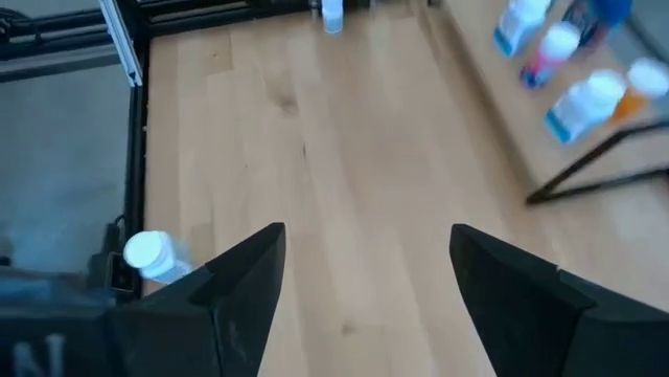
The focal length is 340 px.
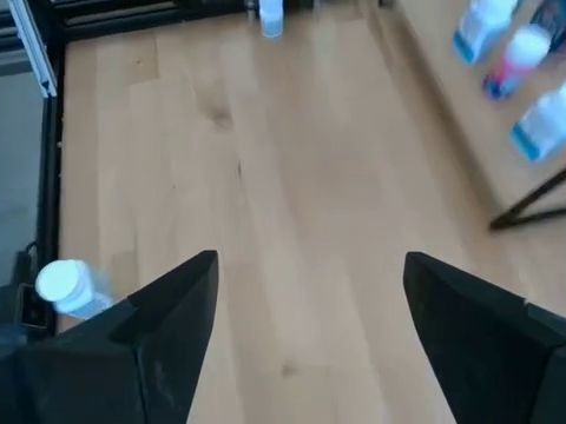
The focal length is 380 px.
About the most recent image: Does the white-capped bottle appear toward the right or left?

left

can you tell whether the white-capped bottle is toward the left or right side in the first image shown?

left

